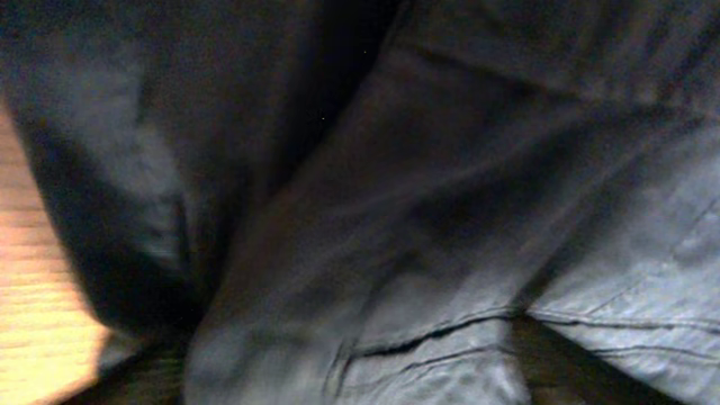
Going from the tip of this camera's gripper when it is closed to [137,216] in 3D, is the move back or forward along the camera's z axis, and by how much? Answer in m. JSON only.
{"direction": "back", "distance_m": 0.018}

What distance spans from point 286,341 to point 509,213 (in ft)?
0.24

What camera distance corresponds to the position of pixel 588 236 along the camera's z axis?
0.12 m

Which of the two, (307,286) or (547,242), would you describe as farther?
(547,242)

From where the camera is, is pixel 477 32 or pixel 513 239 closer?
pixel 477 32

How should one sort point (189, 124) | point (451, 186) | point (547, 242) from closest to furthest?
point (189, 124) < point (451, 186) < point (547, 242)

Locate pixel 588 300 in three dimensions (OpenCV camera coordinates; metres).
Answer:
(0.084, 0.036, 0.134)

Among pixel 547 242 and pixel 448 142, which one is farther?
pixel 547 242

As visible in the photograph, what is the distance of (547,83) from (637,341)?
13.2 centimetres

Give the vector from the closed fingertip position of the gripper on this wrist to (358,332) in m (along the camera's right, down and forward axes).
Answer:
(0.000, 0.006, 0.016)

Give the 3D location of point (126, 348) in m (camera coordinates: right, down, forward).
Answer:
(-0.061, 0.038, 0.094)

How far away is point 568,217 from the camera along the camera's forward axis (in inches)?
4.49

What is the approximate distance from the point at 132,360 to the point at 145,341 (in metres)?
0.03

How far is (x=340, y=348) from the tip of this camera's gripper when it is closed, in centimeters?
2.0

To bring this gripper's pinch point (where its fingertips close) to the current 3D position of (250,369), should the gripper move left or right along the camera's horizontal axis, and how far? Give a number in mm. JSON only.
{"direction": "left", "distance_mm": 29}

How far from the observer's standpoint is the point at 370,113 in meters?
0.08

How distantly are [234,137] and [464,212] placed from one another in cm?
6.3

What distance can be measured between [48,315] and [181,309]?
0.091 ft

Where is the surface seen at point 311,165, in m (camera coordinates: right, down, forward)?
(-0.012, -0.008, 0.083)

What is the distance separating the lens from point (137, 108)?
0.07m

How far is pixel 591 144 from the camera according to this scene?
102 millimetres

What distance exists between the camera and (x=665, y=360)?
16.5cm

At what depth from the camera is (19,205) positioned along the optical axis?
67 mm

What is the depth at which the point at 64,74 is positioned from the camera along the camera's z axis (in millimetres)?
61

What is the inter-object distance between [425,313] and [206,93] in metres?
0.09

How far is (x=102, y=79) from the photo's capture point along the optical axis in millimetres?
63

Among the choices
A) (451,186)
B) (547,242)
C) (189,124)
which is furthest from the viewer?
(547,242)
